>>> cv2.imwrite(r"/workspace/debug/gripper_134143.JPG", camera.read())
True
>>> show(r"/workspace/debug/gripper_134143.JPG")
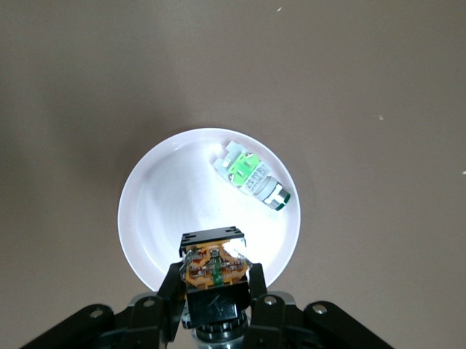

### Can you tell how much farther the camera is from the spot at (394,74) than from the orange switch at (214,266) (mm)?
About 185 mm

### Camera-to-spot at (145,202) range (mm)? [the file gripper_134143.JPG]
About 289 mm

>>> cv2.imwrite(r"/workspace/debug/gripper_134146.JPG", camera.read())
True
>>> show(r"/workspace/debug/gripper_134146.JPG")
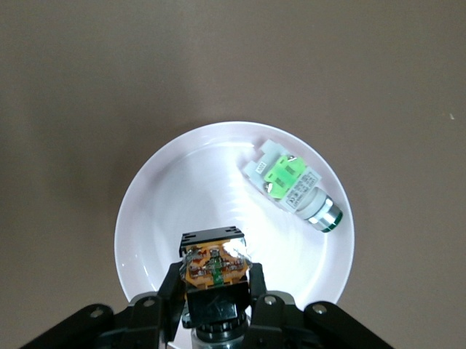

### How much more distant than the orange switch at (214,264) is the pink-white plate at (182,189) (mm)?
About 83 mm

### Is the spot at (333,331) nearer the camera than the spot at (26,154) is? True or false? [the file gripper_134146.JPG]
True

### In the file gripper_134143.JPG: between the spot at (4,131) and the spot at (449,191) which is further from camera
The spot at (449,191)

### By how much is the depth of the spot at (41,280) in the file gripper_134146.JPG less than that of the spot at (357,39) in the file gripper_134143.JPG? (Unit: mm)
103 mm

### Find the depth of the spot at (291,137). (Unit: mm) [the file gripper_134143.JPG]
About 312 mm

